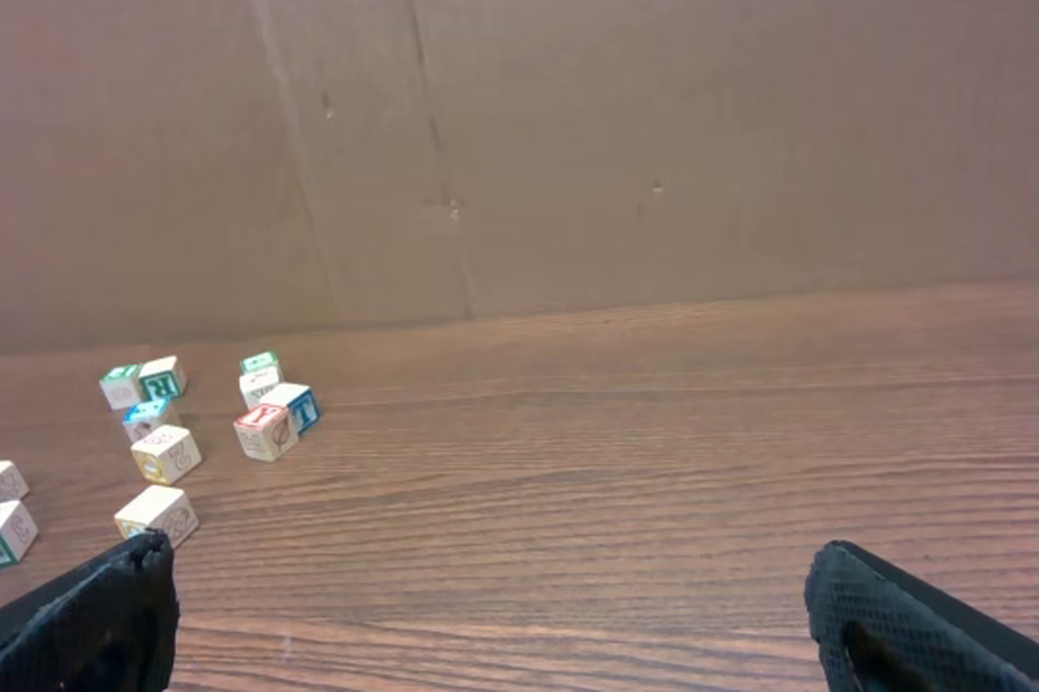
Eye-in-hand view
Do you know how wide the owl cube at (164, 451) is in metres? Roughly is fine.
0.04 m
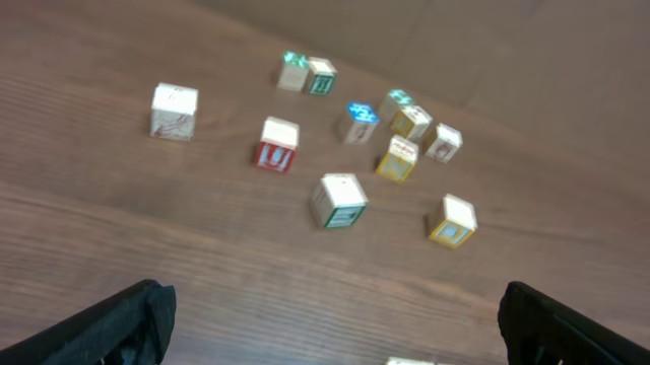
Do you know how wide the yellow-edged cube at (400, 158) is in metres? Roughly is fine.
0.03 m
